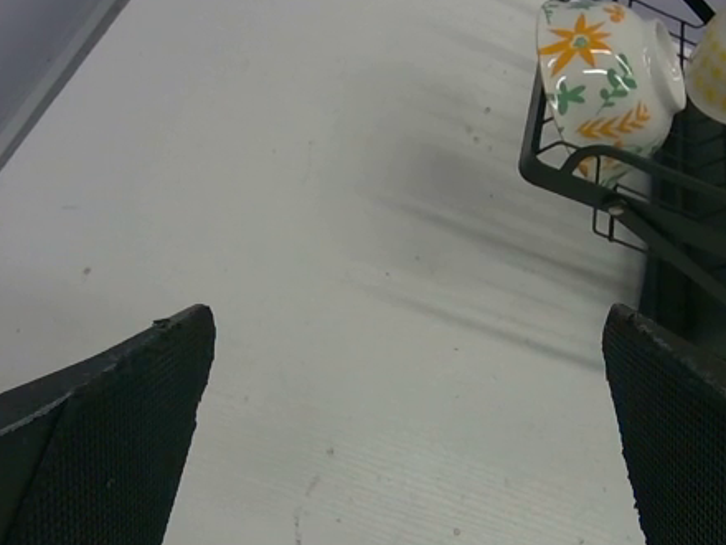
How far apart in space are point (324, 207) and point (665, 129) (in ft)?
0.802

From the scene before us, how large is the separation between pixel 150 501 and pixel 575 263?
1.434 feet

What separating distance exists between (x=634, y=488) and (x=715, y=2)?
519mm

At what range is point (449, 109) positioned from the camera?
21.47 inches

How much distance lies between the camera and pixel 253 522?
385 mm

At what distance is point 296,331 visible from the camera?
0.437m

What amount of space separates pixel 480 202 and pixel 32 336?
32.3 centimetres

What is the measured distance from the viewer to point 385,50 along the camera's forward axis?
55.9 cm

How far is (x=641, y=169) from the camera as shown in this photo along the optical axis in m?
0.342

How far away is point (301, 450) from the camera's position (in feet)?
1.333

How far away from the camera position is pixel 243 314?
43.6cm

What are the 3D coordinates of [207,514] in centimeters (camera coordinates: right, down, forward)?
(-8.8, 13.7, 38.3)

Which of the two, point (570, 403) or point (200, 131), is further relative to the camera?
point (200, 131)

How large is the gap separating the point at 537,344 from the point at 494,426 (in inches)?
2.85

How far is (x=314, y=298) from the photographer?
0.450 metres

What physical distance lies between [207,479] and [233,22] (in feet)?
1.183

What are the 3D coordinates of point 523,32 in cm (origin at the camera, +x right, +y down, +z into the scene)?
(15.7, -23.5, 60.7)

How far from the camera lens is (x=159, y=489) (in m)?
0.128

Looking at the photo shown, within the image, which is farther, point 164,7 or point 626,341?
point 164,7

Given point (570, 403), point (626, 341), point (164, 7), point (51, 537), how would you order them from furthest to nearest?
point (164, 7), point (570, 403), point (626, 341), point (51, 537)

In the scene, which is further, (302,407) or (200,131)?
(200,131)

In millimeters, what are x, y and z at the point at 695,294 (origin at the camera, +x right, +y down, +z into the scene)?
(227, 16, 418)

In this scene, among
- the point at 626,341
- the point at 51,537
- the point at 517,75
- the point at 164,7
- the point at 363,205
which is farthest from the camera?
the point at 517,75
